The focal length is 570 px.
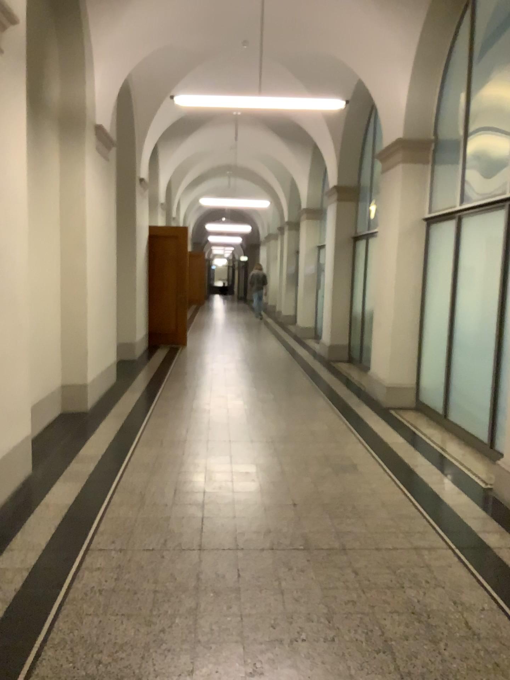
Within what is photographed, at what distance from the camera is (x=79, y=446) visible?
472 cm

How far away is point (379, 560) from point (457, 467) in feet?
5.82

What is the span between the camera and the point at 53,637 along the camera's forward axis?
92.3 inches

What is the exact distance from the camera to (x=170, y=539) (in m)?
3.22

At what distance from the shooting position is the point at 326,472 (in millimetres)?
4348

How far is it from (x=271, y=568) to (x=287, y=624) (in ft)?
1.48

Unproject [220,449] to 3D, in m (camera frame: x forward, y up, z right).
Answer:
(4.82, -0.93, -0.30)

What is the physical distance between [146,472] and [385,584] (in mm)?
2028

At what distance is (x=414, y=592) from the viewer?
9.06 ft

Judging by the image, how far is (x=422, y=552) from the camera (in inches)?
124

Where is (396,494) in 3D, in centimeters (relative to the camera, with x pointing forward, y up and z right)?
(396, -108, 97)

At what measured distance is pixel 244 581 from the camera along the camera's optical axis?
281 centimetres

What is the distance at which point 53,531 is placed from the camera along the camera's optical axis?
3.27m

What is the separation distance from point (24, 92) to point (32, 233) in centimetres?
142

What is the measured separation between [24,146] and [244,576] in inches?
117

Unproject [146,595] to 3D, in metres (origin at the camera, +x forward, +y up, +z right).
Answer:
(2.67, -1.20, -0.51)

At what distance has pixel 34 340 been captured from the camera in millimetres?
4461
